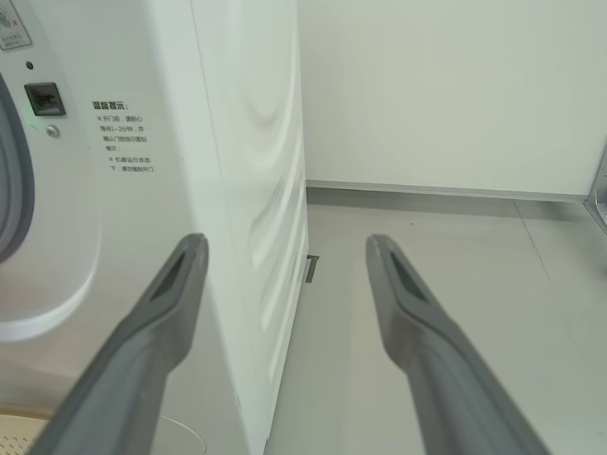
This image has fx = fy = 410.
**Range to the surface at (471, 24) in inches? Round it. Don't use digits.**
Twenty-eight inches

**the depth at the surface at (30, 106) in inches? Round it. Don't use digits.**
Nine inches

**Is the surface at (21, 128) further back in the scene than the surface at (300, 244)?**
Nope

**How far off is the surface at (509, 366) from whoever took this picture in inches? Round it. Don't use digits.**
Twenty-three inches

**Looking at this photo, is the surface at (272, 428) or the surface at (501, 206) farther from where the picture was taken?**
The surface at (501, 206)

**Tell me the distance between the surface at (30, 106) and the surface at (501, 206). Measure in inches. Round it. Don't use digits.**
Thirty-seven inches

